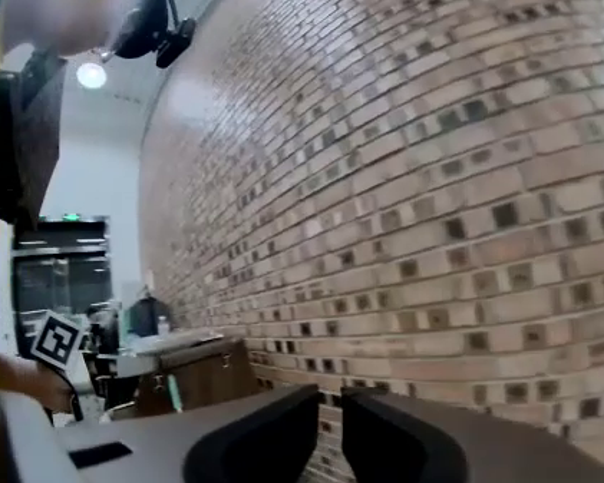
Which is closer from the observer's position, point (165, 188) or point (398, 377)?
point (398, 377)

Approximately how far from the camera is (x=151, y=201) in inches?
101.55

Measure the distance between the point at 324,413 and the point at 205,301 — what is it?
0.96 meters

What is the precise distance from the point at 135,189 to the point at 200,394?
483.0 cm

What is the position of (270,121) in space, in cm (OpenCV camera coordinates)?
(-13.1, -48.1, 84.1)

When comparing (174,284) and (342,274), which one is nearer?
(342,274)

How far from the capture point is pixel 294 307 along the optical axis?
0.70 meters

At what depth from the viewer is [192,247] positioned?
138.6 cm

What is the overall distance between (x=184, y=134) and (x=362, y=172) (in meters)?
1.75

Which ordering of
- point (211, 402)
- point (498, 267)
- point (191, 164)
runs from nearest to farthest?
point (498, 267)
point (211, 402)
point (191, 164)

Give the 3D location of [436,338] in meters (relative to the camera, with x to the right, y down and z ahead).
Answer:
(0.297, 0.209, 0.390)

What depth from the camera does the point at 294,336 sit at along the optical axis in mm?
701

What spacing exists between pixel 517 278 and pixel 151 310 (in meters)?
2.32

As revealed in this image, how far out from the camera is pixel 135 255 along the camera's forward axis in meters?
3.68

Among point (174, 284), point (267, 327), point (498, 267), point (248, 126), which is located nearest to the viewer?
point (498, 267)

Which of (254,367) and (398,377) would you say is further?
(254,367)

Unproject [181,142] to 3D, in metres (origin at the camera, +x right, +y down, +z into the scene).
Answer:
(-1.014, -0.851, 1.718)

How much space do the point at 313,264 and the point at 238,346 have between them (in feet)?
1.32

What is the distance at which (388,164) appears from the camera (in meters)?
0.50

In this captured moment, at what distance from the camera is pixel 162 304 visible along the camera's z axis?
1902 millimetres

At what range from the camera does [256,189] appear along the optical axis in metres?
0.88

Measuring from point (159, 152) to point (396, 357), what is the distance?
3077 millimetres

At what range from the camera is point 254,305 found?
0.87 metres
